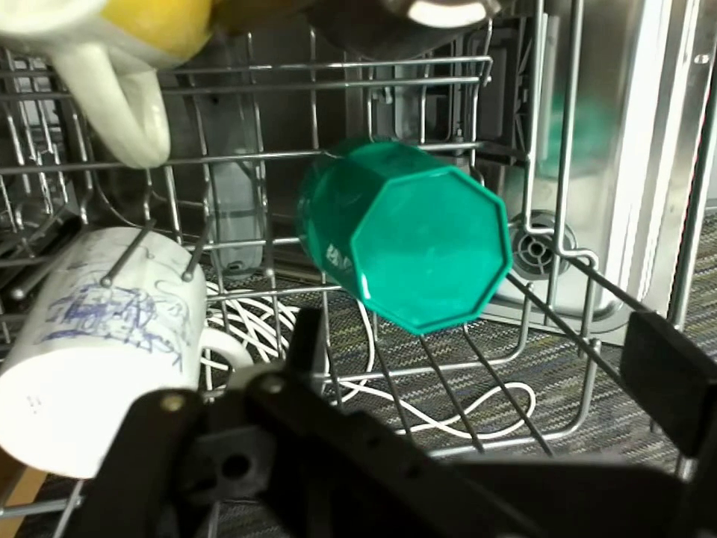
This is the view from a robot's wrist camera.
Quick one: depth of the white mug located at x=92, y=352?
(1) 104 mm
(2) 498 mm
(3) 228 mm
3
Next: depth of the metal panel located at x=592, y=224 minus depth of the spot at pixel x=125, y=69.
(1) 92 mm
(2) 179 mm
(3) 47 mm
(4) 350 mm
2
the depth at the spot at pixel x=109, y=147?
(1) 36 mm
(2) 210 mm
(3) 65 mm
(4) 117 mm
2
